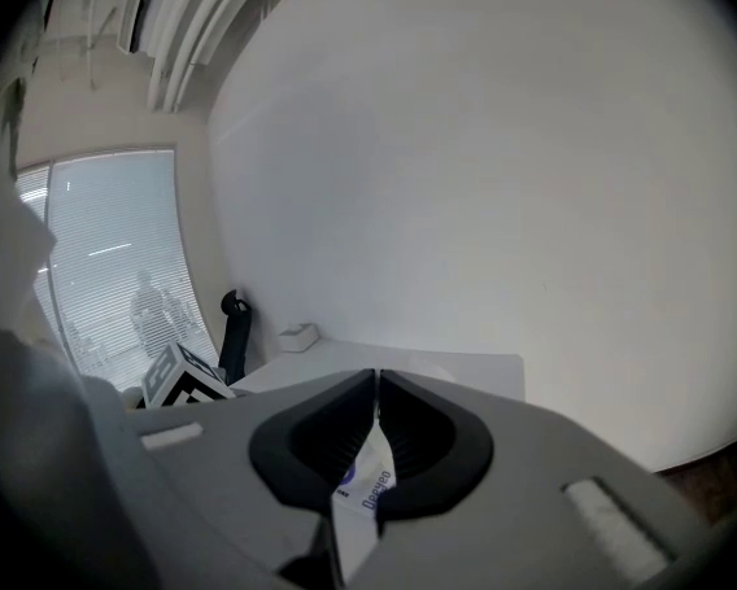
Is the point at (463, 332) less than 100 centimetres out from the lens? Yes
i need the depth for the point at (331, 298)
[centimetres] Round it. 69 centimetres.
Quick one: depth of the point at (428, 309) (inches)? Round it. Roughly 19 inches.
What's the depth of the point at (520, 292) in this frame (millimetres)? Depth: 343 millimetres.
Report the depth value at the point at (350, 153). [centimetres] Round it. Around 45 centimetres.
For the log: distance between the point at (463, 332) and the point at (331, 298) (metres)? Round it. I get 0.44 metres.
